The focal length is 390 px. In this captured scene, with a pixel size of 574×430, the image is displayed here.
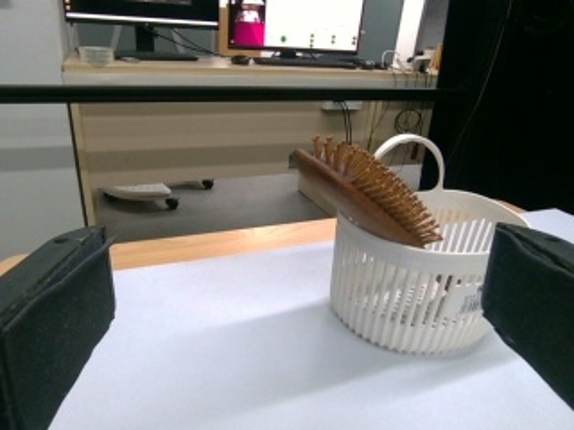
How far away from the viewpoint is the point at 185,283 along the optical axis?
0.387 m

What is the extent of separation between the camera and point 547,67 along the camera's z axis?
140.9 centimetres

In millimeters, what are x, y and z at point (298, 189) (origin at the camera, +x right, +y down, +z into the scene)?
(64, -155, 2342)

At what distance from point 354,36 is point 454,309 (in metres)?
1.767

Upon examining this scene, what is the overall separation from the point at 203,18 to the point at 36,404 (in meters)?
1.790

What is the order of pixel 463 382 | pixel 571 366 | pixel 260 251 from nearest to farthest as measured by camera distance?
pixel 571 366
pixel 463 382
pixel 260 251

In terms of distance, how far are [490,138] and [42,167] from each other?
61.98 inches

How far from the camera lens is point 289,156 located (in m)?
1.625

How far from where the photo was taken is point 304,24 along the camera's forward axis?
1.727 meters

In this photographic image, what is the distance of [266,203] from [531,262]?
2053mm

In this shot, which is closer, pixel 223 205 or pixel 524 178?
pixel 524 178

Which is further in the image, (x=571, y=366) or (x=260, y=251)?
(x=260, y=251)

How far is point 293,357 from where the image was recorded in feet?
1.024

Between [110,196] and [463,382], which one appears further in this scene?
[110,196]

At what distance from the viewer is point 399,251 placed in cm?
28.3

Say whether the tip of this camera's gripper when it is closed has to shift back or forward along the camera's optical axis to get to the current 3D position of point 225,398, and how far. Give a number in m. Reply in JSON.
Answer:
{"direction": "forward", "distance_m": 0.155}

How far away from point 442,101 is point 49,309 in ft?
5.091

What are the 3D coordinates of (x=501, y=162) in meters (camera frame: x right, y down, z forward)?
(0.810, -0.201, 1.541)

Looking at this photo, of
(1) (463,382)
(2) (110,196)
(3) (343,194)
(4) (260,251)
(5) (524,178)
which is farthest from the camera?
(2) (110,196)

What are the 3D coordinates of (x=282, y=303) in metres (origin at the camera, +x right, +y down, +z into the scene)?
(-0.005, 0.085, 0.374)

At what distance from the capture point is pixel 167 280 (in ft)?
1.279

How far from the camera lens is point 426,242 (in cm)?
29.6

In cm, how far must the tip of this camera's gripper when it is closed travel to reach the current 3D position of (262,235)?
42.2

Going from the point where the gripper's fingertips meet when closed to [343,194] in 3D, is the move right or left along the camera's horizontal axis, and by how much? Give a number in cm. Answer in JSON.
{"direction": "right", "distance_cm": 3.6}

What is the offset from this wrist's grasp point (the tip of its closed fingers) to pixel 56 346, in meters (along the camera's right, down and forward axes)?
(-0.041, 0.016, -0.049)

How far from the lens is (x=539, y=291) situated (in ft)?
0.265

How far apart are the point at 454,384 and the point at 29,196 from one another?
1367 millimetres
